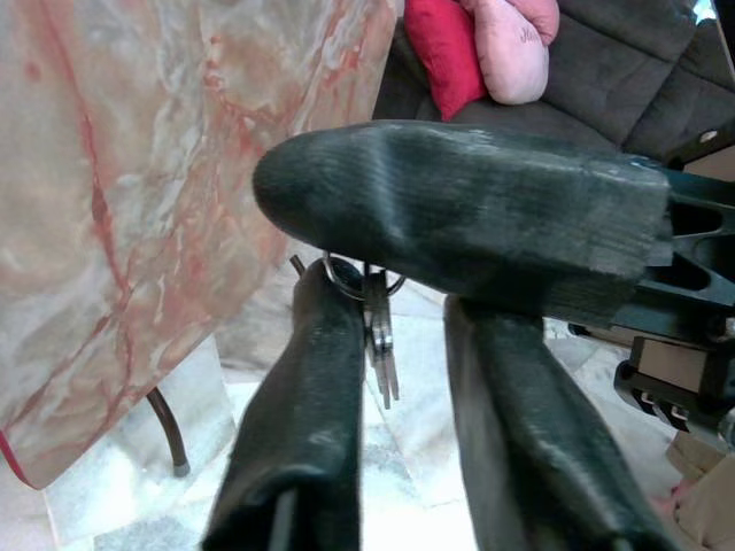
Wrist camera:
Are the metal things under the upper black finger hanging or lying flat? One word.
Hanging

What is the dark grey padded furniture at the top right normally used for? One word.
Sitting

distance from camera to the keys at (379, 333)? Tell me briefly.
Roughly 88 millimeters.

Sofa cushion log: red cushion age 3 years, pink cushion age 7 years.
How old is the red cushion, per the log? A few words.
3 years

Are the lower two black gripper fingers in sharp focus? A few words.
No, they're blurry

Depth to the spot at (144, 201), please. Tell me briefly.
Somewhere near 461 millimeters.

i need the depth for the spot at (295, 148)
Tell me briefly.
Roughly 78 millimeters from the viewpoint.

